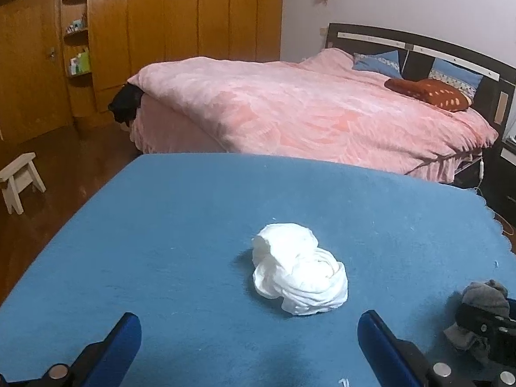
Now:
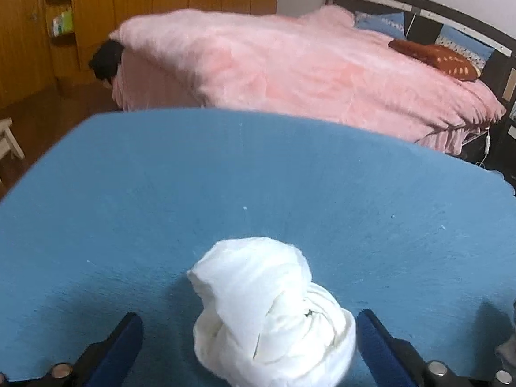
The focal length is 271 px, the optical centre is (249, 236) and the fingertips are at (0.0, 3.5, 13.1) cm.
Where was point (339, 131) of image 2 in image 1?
[337, 168]
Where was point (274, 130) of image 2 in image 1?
[288, 170]
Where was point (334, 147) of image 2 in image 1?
[332, 180]
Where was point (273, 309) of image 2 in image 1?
[298, 258]
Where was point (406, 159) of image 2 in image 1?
[386, 186]
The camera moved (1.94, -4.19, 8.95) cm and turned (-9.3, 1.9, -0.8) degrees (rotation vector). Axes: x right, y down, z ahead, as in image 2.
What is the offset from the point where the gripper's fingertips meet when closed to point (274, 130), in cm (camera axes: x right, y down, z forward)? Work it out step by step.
In image 1: (288, 170)
Lens distortion: small
With the camera's turn undone = (288, 170) rotated by (9.3, -1.9, 0.8) degrees = (282, 122)
Shift in x = 282 - 274 = 8 px, too small to triangulate
Depth by eye: about 25.7 cm
Right of the camera: about 2.5 cm
Down from the camera: about -10.6 cm
Offset = (right, down, depth) - fingertips = (2.5, -10.6, 25.7) - (0.0, 3.5, 13.1) = (2.5, -14.1, 12.6) cm
Is that point where the fingertips would close? no
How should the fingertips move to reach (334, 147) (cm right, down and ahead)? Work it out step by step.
In image 1: (332, 180)
Lens distortion: too large to triangulate
Depth by eye: about 24.4 cm
Right of the camera: about 8.2 cm
Down from the camera: about -8.7 cm
Offset = (right, down, depth) - fingertips = (8.2, -8.7, 24.4) - (0.0, 3.5, 13.1) = (8.2, -12.2, 11.3) cm
Is that point where the fingertips would close? no
